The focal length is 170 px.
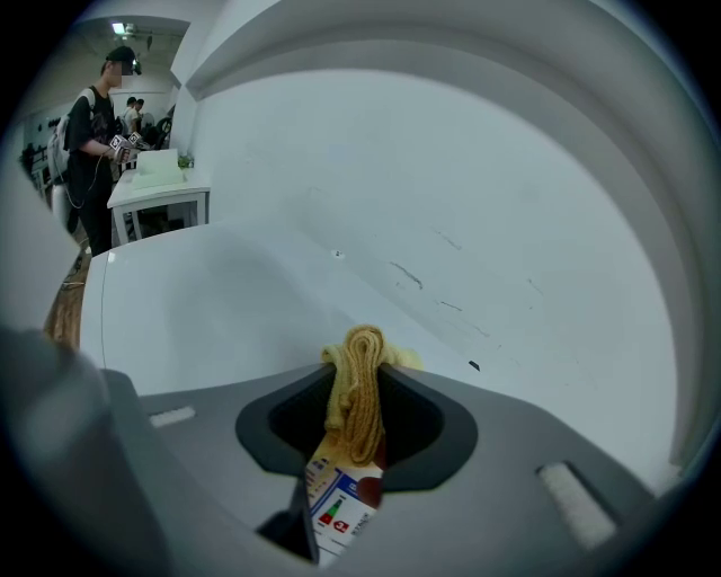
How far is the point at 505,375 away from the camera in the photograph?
0.27 m

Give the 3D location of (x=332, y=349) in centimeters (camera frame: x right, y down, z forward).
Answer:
(-1.8, 4.4, 10.8)

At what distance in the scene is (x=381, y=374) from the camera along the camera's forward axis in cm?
9.5

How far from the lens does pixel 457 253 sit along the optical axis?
0.27 metres

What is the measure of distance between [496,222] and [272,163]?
59.4cm

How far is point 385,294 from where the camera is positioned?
36.5 centimetres

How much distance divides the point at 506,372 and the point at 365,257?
0.40 metres

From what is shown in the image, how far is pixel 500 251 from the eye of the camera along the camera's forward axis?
0.23m

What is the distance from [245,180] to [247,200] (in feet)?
0.26

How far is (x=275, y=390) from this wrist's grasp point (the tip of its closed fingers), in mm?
51

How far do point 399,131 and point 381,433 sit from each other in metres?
0.41

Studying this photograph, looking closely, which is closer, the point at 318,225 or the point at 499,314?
the point at 499,314

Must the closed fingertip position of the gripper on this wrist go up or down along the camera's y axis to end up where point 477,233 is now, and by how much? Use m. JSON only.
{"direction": "up", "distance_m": 0.135}

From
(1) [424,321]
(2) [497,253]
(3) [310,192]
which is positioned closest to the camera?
(2) [497,253]

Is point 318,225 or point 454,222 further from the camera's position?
point 318,225

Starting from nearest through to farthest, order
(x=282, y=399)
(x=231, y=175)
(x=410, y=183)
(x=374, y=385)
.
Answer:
(x=282, y=399)
(x=374, y=385)
(x=410, y=183)
(x=231, y=175)

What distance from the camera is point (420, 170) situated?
0.25m

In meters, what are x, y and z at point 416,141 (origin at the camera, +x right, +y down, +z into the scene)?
(0.099, -0.249, 0.238)

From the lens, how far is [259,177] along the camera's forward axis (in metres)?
0.47

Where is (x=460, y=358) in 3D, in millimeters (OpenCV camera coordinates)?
(216, 161, 316)

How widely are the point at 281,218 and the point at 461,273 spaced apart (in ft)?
1.61

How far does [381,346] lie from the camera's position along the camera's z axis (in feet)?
0.34

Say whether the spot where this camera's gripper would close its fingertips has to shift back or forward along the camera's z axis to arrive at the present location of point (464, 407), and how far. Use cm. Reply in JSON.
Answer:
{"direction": "back", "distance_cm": 5.3}

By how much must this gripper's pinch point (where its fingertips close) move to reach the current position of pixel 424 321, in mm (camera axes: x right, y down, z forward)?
(142, 26, 231)

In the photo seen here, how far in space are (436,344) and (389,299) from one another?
14.2cm

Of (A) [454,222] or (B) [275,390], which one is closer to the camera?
(B) [275,390]

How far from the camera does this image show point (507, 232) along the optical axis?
0.21 meters
